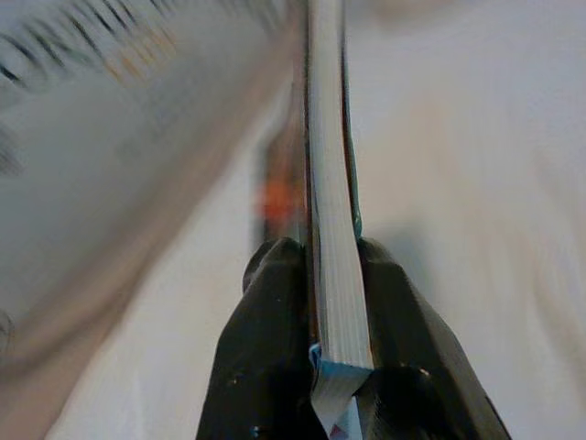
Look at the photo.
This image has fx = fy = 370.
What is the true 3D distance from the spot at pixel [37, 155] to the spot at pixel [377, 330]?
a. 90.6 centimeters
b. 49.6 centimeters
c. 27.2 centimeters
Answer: b. 49.6 centimeters
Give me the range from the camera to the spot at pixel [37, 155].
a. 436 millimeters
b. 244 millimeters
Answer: a. 436 millimeters
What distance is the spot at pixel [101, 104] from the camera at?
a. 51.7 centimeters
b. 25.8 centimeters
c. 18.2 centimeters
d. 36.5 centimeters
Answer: a. 51.7 centimeters
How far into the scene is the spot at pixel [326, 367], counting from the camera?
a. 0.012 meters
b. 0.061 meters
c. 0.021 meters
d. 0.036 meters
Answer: b. 0.061 meters
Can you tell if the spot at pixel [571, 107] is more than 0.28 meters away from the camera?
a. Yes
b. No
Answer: a. Yes
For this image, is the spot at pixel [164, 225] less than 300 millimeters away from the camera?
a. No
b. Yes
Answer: a. No
